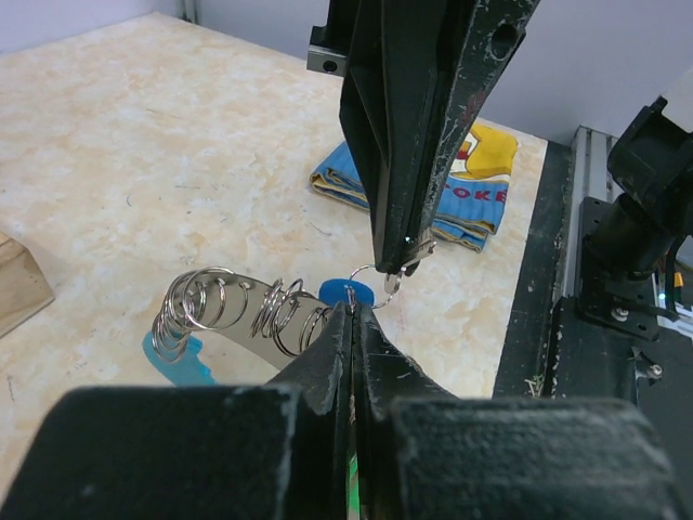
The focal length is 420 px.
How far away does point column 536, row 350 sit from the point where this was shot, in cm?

Approximately 36.3 cm.

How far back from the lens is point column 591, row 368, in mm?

I'd say 333 mm.

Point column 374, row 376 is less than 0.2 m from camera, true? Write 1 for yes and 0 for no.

1

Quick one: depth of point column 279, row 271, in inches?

Close to 14.3 in.

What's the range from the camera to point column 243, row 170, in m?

The camera is 0.453 m from point column 243, row 170.

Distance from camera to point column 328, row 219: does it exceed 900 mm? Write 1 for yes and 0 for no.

0

